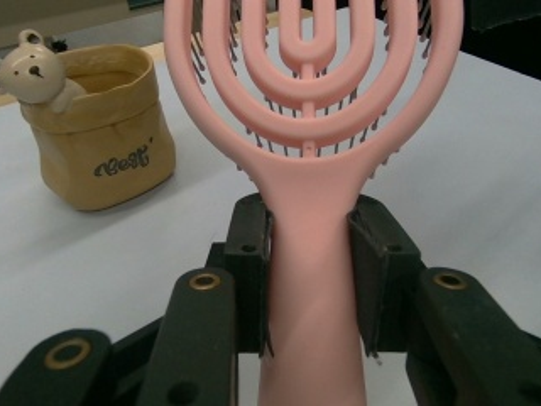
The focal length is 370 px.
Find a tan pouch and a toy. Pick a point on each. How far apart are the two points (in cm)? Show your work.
Tan pouch: at (105, 142), depth ≈ 20.7 cm
Toy: at (31, 78), depth ≈ 16.7 cm
Difference across the image ≈ 2.9 cm
Depth difference = 20.7 − 16.7 = 4.0 cm
Straight-line distance = √(difference across the image² + depth difference²) = √(2.9² + 4.0²) = 4.9 cm
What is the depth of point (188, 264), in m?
0.21
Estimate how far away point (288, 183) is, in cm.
8.2
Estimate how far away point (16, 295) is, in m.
0.20
